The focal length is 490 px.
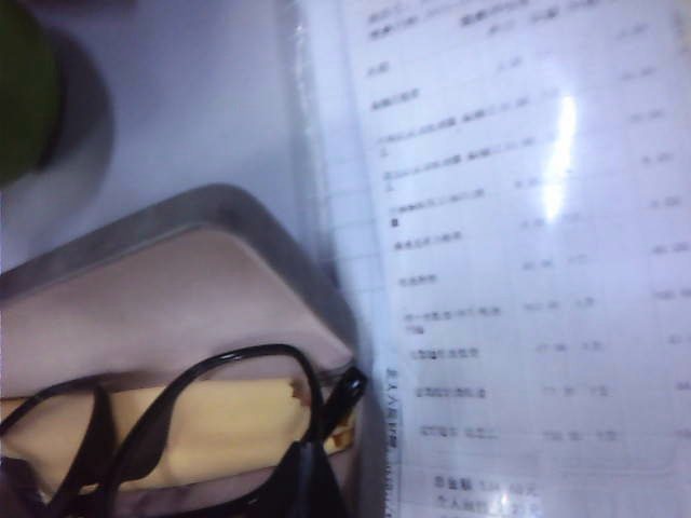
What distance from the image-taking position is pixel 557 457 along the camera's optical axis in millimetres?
120

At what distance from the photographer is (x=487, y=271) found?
0.13m

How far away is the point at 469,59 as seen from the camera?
0.13 m

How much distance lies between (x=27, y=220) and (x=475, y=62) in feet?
0.60

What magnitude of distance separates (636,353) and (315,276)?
7.9cm

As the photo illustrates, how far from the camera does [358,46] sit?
0.15 metres

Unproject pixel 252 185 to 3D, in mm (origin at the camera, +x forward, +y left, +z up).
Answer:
(163, 33, 24)

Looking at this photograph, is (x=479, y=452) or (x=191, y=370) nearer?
(x=479, y=452)

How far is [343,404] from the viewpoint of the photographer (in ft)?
0.43

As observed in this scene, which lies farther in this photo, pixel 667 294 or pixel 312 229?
pixel 312 229

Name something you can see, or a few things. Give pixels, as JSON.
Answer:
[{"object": "glasses", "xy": [348, 386]}]

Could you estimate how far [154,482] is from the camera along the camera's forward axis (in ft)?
0.48

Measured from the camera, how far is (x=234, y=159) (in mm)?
166

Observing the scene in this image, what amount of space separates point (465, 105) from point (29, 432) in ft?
0.58

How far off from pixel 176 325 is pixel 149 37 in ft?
0.37

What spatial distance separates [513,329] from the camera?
12.5 centimetres

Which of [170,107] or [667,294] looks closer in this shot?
[667,294]

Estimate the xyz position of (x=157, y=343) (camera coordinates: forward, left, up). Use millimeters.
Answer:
(145, 57, -25)
